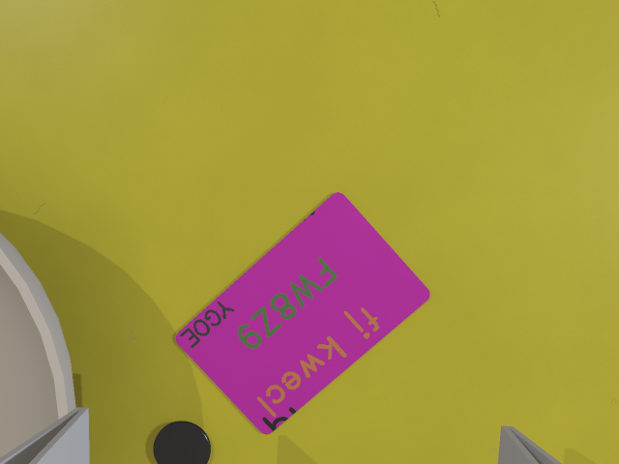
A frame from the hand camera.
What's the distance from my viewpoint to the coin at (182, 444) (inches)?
7.7 in
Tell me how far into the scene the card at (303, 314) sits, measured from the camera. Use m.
0.193 m
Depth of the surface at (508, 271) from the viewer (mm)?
194 mm
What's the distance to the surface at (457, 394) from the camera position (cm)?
19.9 cm
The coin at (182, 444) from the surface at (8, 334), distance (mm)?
79 mm
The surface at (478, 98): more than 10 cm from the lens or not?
yes
